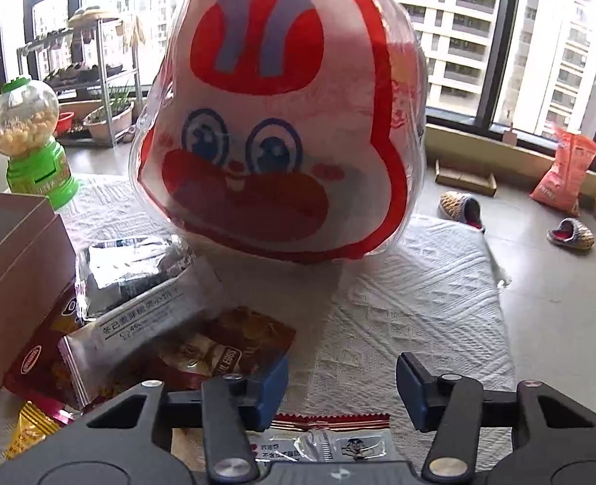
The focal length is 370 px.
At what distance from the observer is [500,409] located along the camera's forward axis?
0.072 m

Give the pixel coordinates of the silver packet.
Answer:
(330, 439)

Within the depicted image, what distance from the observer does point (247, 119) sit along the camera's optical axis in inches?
8.22

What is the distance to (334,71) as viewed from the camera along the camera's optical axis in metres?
0.187

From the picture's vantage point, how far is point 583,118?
1442 mm

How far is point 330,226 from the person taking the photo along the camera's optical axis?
0.750 feet

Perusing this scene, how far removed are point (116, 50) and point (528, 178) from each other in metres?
2.392

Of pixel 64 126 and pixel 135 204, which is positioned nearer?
pixel 135 204

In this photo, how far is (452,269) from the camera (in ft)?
0.854

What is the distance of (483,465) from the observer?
141 millimetres

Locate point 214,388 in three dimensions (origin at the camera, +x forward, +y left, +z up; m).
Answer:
(0.086, 0.022, -0.036)

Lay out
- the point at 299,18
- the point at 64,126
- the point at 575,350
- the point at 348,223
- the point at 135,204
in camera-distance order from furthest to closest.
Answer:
the point at 64,126 → the point at 575,350 → the point at 135,204 → the point at 348,223 → the point at 299,18

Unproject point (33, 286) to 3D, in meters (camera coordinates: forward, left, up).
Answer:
(0.207, 0.187, -0.025)

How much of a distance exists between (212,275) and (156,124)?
12.1 cm

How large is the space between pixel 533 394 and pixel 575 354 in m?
1.070

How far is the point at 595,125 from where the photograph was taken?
1.362 meters

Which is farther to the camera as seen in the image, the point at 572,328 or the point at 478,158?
the point at 478,158

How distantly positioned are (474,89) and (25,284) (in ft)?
6.303

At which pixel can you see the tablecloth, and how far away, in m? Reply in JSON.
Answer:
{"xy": [424, 295], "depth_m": 0.239}
